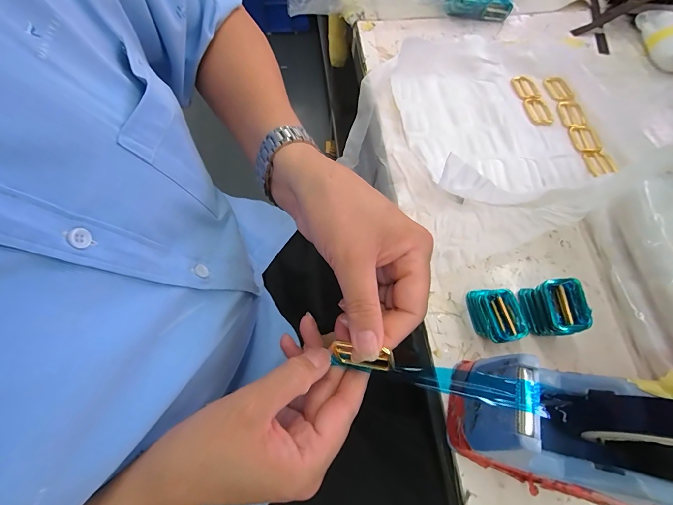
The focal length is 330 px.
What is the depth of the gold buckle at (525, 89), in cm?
47.0
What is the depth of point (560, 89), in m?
0.47
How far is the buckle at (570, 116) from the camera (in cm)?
44.7
